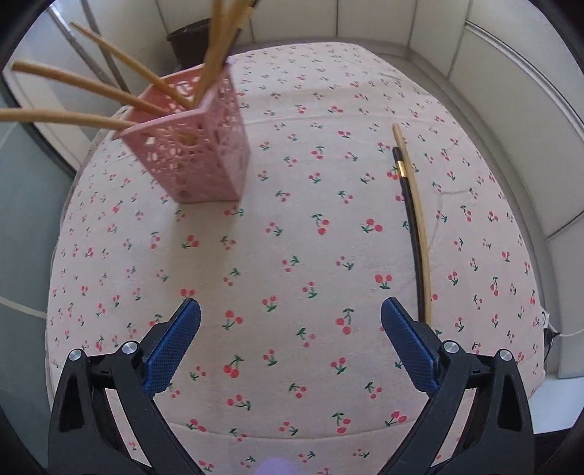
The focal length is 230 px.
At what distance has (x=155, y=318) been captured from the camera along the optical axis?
0.156 metres

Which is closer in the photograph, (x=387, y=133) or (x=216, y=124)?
(x=216, y=124)

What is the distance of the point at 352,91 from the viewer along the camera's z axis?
0.800 ft

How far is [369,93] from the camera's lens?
0.800ft

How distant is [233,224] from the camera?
185 mm

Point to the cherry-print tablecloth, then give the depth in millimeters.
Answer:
[292, 256], 171 millimeters

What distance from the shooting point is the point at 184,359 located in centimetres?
14.3

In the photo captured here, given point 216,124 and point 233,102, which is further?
point 233,102

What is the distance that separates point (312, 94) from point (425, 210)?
0.196 metres

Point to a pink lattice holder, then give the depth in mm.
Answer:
(204, 146), 130 mm

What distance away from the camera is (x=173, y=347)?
0.076m

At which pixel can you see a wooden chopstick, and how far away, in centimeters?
(420,227), 16.8 centimeters

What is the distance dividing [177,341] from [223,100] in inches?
5.72

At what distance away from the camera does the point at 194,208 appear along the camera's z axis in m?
0.195

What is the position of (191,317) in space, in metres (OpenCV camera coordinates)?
(-0.049, 0.038, 0.098)

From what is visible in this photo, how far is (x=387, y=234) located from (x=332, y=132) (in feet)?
0.416

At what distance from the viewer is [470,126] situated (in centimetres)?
59.9

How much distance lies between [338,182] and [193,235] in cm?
13.6

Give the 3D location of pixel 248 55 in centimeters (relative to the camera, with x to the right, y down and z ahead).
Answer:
(-8.3, -34.9, 31.8)

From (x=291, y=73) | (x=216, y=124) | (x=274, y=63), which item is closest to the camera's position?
(x=216, y=124)
